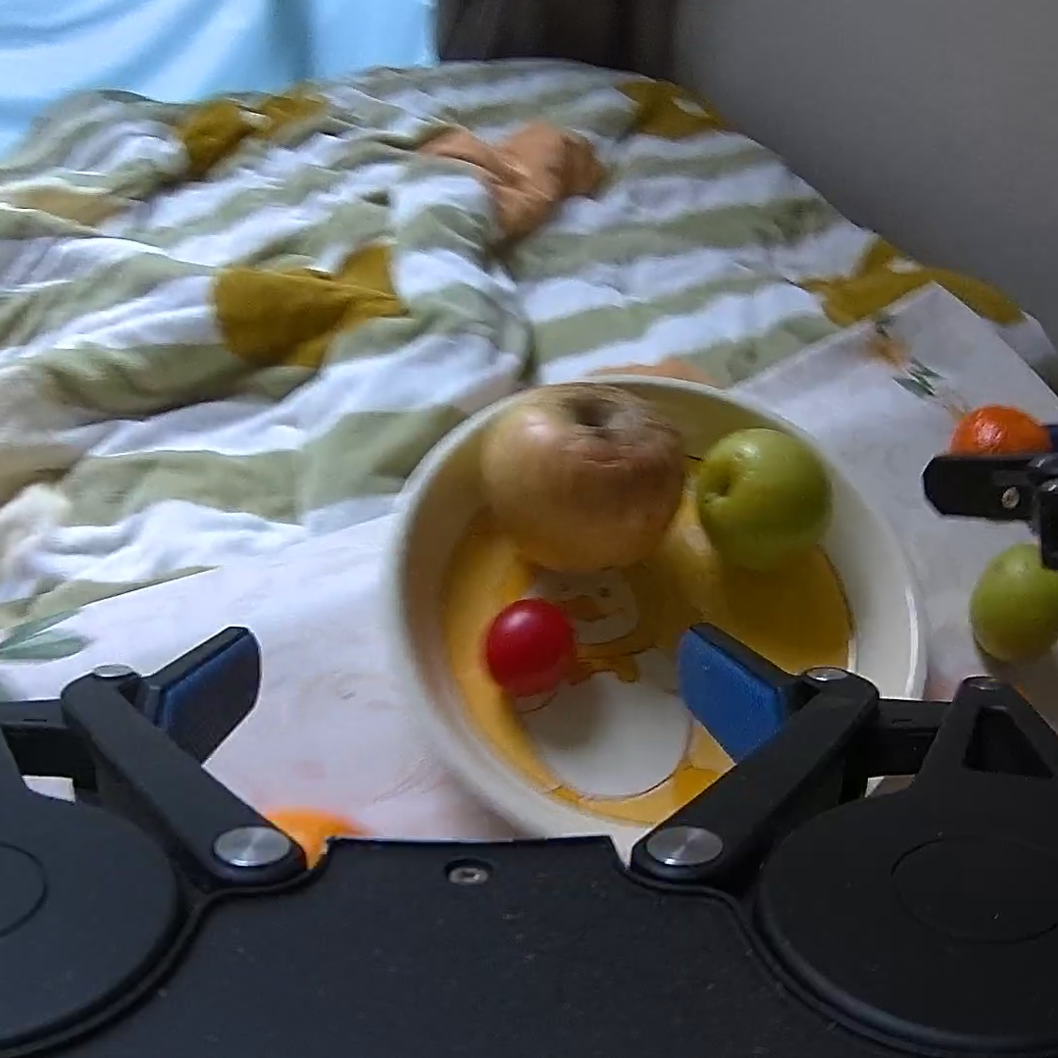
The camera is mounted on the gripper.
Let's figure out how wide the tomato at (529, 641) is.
3.0 cm
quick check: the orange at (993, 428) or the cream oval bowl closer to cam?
The orange
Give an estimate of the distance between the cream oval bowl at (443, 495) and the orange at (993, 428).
19.4 cm
